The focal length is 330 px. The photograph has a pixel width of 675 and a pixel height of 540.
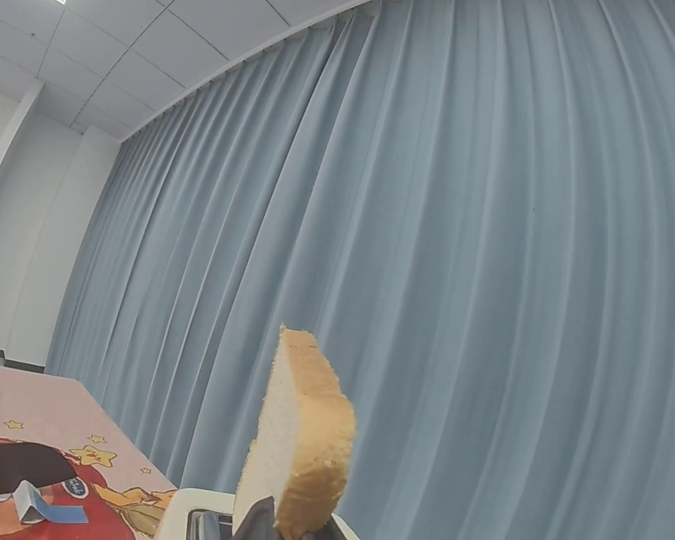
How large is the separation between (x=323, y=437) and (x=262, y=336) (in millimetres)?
1134

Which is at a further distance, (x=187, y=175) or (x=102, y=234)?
(x=102, y=234)

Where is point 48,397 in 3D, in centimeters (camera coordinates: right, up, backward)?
(-67.4, -27.4, -56.2)

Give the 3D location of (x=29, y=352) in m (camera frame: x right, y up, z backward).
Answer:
(-3.267, -0.746, -2.556)

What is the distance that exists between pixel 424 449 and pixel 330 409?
774mm

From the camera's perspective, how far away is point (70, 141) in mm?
3184

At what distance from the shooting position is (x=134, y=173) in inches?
107.79

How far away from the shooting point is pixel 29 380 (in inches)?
23.73

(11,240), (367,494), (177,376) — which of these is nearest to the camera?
(367,494)

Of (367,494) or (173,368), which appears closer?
(367,494)

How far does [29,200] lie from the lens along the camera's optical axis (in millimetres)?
2783

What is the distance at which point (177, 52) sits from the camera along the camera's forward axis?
219.7 centimetres

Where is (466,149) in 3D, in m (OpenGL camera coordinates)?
(0.393, 0.372, -0.988)

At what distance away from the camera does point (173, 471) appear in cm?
102.8

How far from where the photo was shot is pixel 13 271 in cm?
259.1

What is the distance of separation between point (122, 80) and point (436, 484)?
3633mm

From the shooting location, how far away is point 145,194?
2310mm

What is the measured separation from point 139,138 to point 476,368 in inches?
147.74

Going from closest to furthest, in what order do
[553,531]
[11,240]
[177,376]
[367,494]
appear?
[553,531] → [367,494] → [177,376] → [11,240]

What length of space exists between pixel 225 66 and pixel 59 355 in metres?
2.96

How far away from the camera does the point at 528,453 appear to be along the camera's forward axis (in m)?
0.59

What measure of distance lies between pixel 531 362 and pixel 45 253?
4.16 meters

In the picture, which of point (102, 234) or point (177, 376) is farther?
point (102, 234)
